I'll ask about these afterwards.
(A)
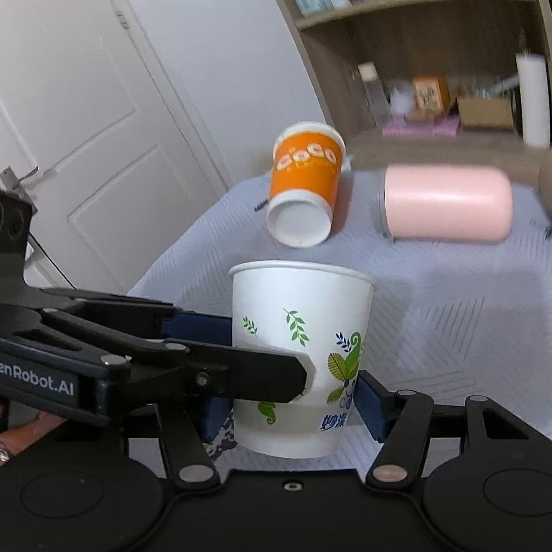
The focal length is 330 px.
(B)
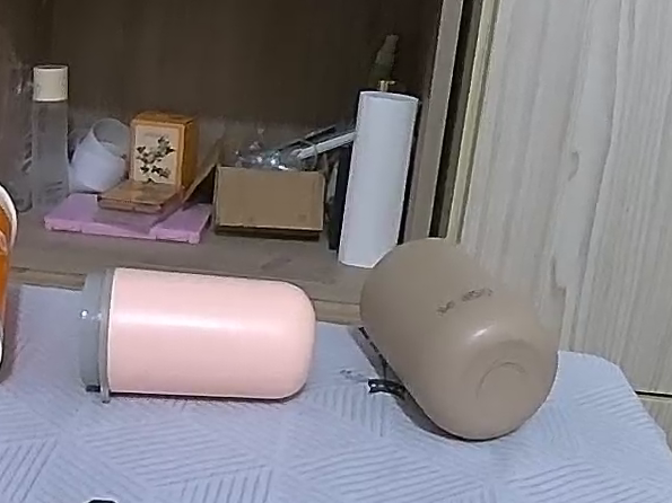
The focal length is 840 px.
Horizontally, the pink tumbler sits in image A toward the right.
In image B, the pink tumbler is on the left.
